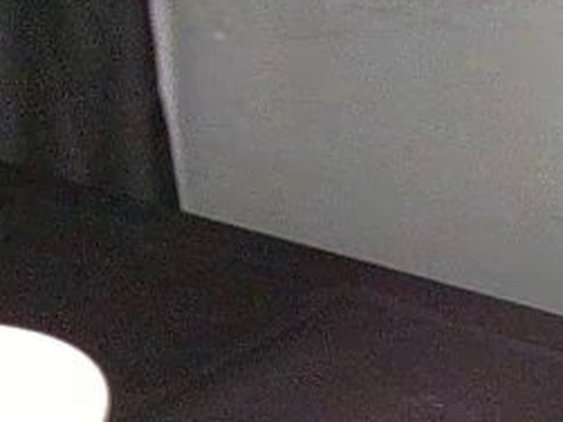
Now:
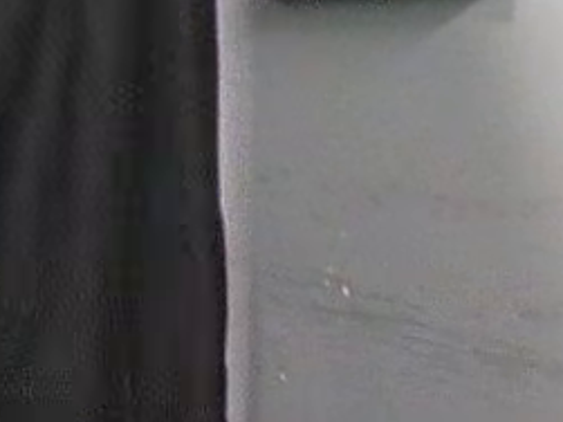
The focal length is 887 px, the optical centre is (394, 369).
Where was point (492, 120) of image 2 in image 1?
out of view
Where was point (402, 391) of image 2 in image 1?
[349, 32]
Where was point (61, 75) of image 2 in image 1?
out of view
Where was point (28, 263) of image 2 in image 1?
out of view
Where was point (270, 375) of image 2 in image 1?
[204, 39]
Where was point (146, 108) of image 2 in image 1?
out of view
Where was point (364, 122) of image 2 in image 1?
out of view
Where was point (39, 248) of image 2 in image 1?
out of view
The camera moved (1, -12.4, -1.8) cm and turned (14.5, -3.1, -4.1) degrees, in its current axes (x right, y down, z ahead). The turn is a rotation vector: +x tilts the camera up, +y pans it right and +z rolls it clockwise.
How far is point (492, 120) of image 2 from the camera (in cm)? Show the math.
Same point in image 1: out of view, so can't triangulate
Estimated depth: about 79.5 cm
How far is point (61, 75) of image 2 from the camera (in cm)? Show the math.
Same point in image 1: out of view, so can't triangulate
Estimated depth: about 88.5 cm
